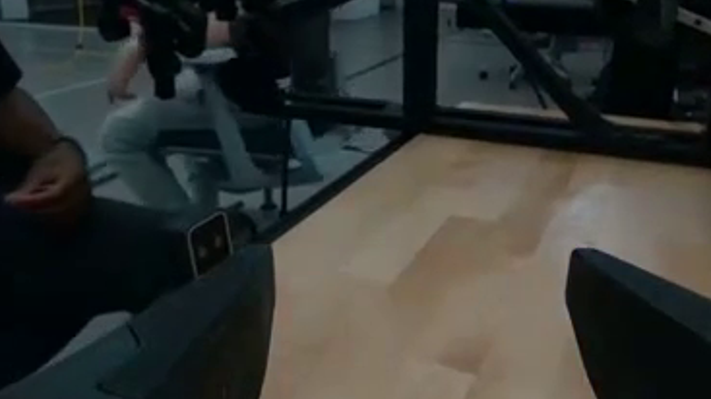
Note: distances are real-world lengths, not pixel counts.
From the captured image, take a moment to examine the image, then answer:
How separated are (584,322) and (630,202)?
53.2cm

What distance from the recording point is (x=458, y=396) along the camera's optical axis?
0.354m

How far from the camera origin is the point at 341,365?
38.2 cm

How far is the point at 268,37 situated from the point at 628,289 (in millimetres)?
830

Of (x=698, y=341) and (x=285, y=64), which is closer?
(x=698, y=341)

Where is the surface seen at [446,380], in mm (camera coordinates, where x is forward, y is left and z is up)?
(367, -52, -103)

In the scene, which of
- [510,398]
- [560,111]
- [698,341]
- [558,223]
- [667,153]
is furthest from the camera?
[560,111]

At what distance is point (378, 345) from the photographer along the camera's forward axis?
0.399 m

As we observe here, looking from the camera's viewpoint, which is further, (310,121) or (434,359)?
(310,121)

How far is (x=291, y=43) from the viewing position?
0.881m

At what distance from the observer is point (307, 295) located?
1.490ft

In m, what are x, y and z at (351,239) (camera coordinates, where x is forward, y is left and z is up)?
(0.534, 0.003, -0.033)

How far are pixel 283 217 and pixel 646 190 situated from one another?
353 mm

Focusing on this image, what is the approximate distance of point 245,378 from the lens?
0.299 feet

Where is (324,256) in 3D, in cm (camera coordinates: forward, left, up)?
(50.6, 2.5, -4.5)

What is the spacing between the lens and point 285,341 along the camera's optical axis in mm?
403

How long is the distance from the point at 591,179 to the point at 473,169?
12.1 cm

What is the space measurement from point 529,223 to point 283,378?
0.909 ft

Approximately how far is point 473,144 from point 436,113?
78 millimetres

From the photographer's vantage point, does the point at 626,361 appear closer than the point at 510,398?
Yes

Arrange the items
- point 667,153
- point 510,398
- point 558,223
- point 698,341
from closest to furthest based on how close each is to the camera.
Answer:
point 698,341 < point 510,398 < point 558,223 < point 667,153

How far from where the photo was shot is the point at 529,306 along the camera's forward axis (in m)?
0.434

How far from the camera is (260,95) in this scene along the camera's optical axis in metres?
0.899
